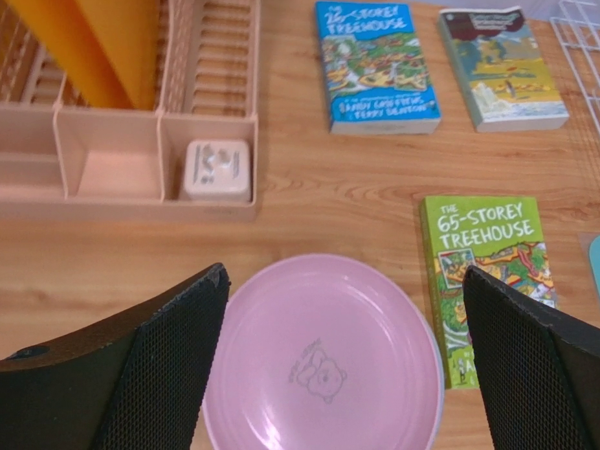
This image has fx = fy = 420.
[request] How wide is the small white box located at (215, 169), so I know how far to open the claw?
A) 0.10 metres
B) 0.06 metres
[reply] B
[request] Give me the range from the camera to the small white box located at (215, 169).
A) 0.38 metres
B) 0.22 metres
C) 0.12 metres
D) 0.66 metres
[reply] A
